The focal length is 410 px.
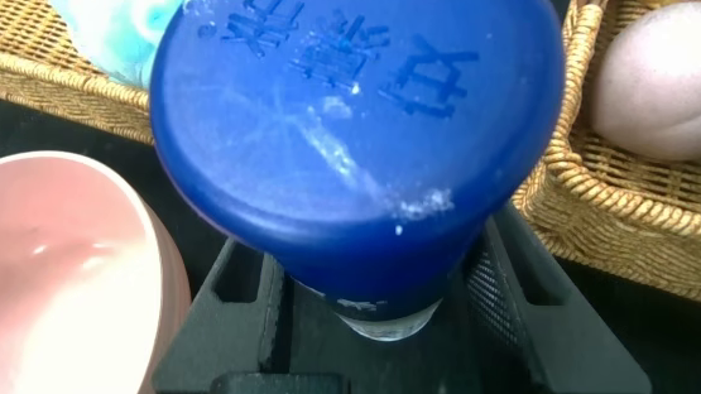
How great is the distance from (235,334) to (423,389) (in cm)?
13.8

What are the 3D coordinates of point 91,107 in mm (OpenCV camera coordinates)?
(-153, -52, 237)

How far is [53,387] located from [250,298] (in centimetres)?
18.3

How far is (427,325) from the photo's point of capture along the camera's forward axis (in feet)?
0.634

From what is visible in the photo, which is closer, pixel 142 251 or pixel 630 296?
pixel 630 296

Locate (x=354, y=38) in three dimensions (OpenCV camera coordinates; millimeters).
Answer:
(0, -20, 52)

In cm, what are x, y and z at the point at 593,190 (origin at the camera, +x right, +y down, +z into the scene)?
(8.3, -0.2, 14.0)

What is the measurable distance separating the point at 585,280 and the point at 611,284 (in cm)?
1.1

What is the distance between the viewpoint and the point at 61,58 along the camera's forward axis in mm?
291

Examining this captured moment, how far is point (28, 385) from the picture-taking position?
19.8 cm

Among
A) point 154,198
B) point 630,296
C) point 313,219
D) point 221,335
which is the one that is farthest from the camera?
point 154,198

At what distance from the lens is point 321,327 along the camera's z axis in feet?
0.658

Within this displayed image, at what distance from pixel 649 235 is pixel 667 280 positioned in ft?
0.148

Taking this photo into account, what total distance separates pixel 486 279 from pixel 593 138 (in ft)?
0.529

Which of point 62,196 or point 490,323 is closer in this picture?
point 490,323

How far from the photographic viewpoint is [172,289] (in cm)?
15.4

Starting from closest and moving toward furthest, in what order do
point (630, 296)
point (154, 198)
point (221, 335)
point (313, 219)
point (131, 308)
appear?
point (313, 219)
point (221, 335)
point (630, 296)
point (131, 308)
point (154, 198)

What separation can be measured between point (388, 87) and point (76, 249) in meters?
0.232

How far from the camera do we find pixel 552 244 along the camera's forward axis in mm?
189

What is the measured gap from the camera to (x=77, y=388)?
0.648 ft

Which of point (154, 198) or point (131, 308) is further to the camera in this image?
point (154, 198)

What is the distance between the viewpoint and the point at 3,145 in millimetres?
274

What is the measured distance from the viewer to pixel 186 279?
17.6 centimetres
